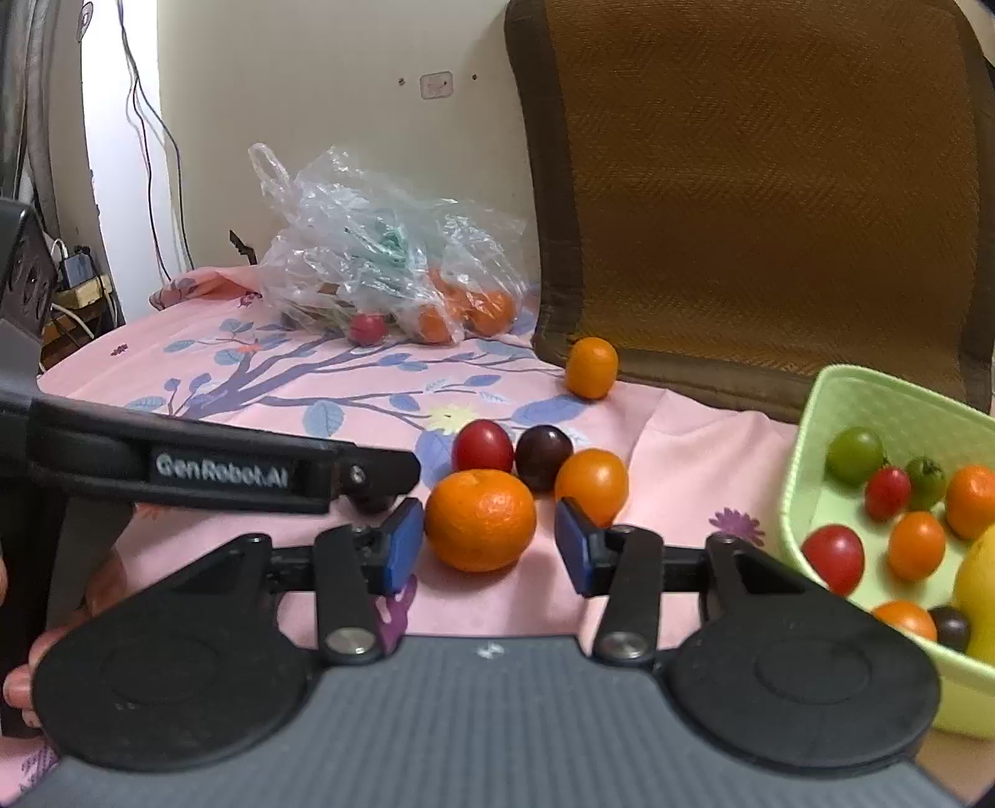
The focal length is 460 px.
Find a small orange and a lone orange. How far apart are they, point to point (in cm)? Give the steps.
Small orange: pixel (591, 484), depth: about 17.0 cm
Lone orange: pixel (591, 366), depth: about 25.8 cm
Difference across the image: about 5.4 cm
Depth difference = 25.8 - 17.0 = 8.8 cm
Straight-line distance = sqrt(difference across the image^2 + depth difference^2) = sqrt(5.4^2 + 8.8^2) = 10.3 cm
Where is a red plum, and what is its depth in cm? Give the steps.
Location: (484, 447)
Edges: (453, 445), (512, 446)
Apparent size = sqrt((512 - 453)^2 + (446 - 445)^2) = 59 px
Physical size: about 2.6 cm
Depth = focal length * physical size / apparent size = 460 * 2.6 / 59 = 20.3 cm
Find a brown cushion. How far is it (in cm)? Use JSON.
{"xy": [764, 186], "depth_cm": 24.0}
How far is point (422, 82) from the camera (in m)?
0.335
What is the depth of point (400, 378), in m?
0.302
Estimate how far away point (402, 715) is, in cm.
4.3
